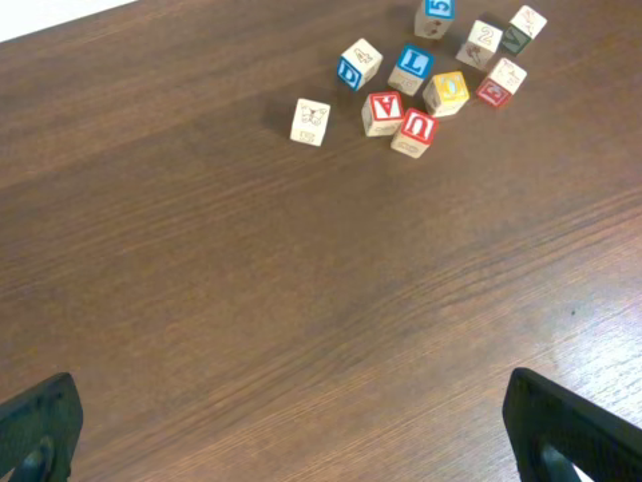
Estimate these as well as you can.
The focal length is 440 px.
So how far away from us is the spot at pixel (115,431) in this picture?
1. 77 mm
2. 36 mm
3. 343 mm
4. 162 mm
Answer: 3.
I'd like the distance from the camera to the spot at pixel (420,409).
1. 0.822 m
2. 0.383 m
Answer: 2.
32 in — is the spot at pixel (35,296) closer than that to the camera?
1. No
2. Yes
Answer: 2.
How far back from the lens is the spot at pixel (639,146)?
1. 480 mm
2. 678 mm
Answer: 1.
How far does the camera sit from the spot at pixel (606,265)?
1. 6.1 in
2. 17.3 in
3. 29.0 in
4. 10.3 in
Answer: 2.
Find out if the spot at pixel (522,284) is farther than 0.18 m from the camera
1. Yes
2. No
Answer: 1.
